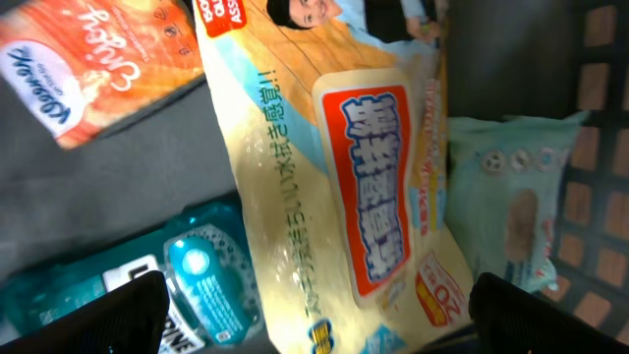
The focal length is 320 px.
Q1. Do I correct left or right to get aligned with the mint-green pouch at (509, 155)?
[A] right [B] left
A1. [A] right

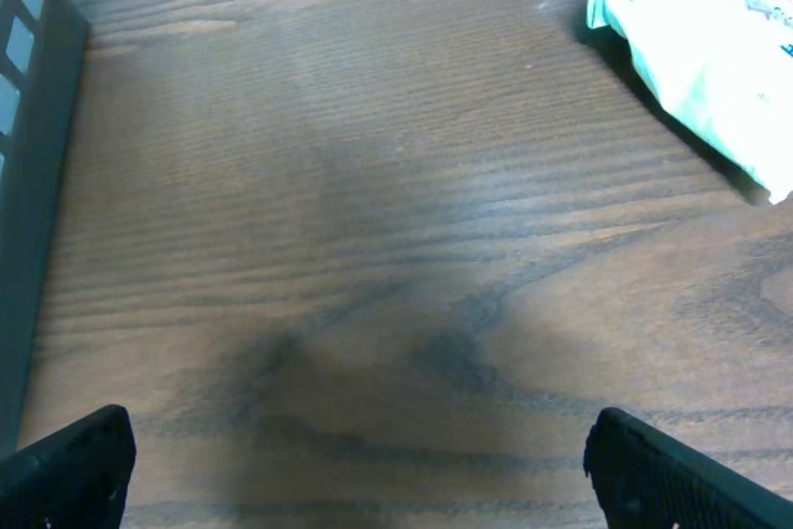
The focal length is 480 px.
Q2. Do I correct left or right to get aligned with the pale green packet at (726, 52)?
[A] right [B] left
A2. [A] right

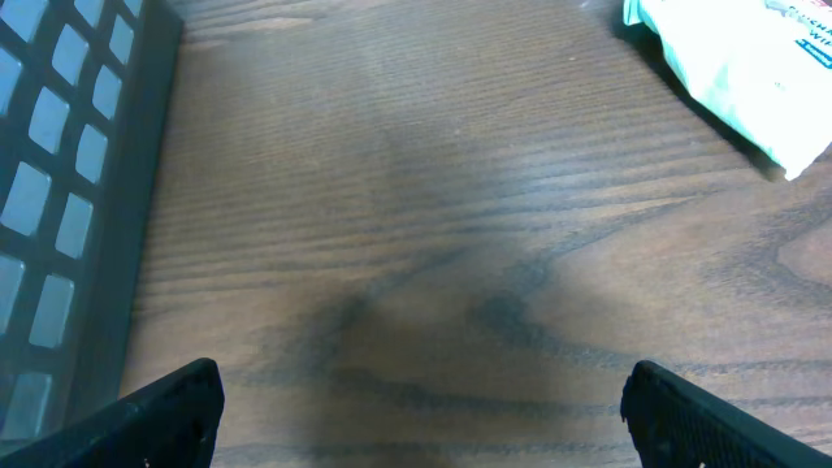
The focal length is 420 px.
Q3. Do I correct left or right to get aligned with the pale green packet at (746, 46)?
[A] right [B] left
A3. [A] right

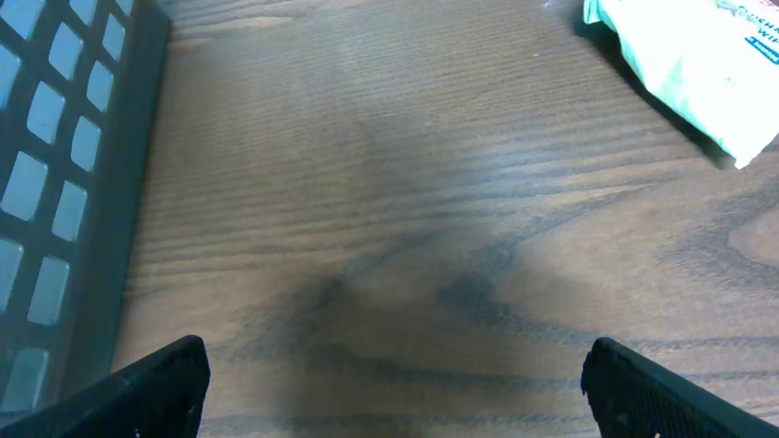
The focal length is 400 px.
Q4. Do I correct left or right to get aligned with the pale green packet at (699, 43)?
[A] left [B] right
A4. [B] right

